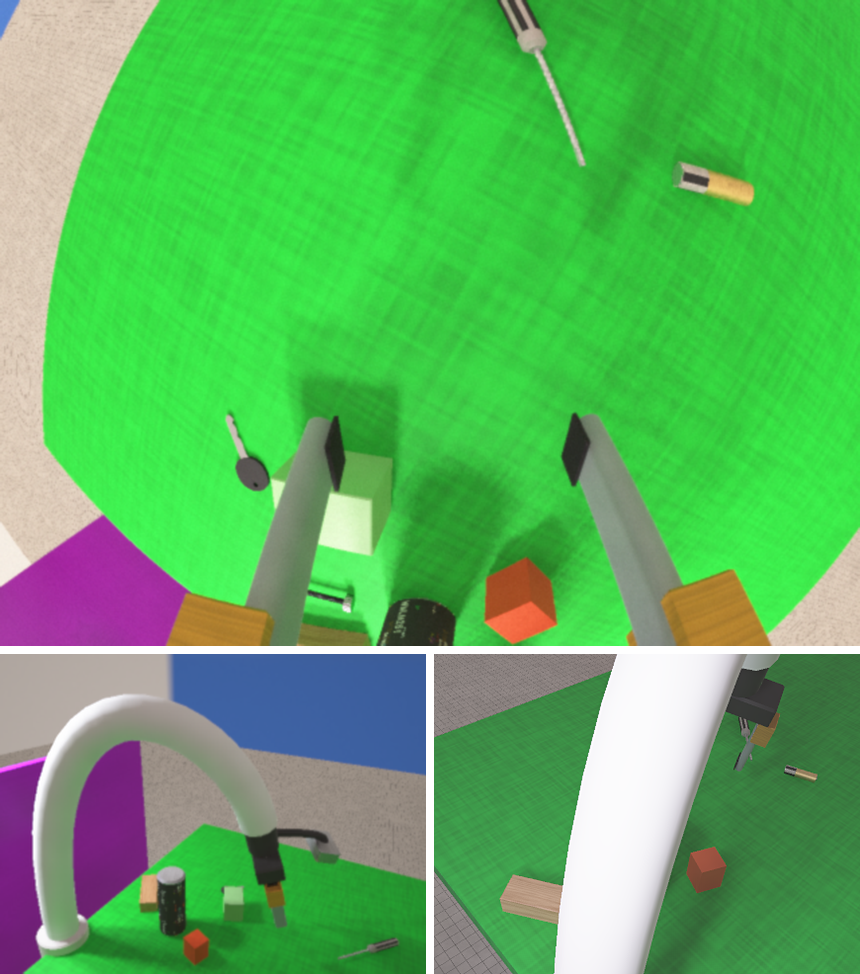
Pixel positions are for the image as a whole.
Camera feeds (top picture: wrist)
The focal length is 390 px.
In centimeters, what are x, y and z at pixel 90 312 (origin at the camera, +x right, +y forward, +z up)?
(-29.0, 24.7, 0.9)

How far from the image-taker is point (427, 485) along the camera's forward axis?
0.730ft

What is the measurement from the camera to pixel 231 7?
0.194 m

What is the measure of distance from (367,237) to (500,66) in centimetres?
12.1

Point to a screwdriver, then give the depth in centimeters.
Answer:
(534, 46), 16.6 centimeters

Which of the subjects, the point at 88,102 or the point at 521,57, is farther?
the point at 88,102

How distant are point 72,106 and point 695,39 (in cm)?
229.4

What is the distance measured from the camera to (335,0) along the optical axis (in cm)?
18.6

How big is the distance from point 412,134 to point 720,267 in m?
0.189

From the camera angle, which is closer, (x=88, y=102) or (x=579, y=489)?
(x=579, y=489)

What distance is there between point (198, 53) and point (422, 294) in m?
0.244

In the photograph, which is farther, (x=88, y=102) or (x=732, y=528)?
(x=88, y=102)

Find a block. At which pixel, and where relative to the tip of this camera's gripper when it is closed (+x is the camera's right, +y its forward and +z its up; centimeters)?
(354, 502), offset (-4.7, 5.1, -5.0)

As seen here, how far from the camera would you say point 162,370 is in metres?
0.240

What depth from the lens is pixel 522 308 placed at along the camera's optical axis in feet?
0.656

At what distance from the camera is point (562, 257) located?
0.193 meters

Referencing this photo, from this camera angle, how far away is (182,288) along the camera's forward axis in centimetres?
22.8

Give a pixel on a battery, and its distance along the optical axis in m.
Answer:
(712, 184), 0.161 m

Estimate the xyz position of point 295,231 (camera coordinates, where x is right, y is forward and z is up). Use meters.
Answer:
(-0.077, 0.211, 0.052)

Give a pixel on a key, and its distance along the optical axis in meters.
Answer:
[248, 464], 0.237 meters

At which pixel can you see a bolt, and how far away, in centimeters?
[346,600], 23.7 centimeters

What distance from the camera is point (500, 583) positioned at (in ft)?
0.701
